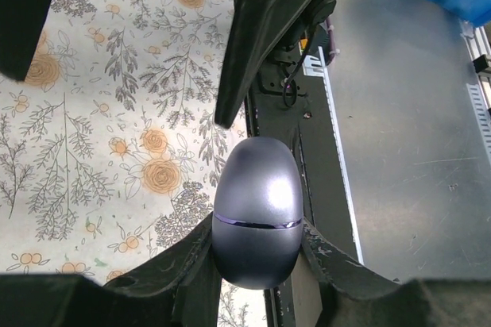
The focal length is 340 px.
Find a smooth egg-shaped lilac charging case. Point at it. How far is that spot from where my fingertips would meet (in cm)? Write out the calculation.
Where the fingertips would meet: pixel (256, 220), depth ≈ 14.9 cm
Smooth egg-shaped lilac charging case: pixel (258, 213), depth ≈ 9.4 cm
Ahead = object depth − fingertip depth = 9.4 − 14.9 = -5.5 cm
Right of the fingertips ≈ 0.1 cm
Down from the fingertips ≈ -0.9 cm
Total distance = √(ahead² + right² + down²) = √((-5.5)² + 0.1² + (-0.9)²) = 5.6 cm
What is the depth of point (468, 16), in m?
0.725
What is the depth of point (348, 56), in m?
0.551
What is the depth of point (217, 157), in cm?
41.2
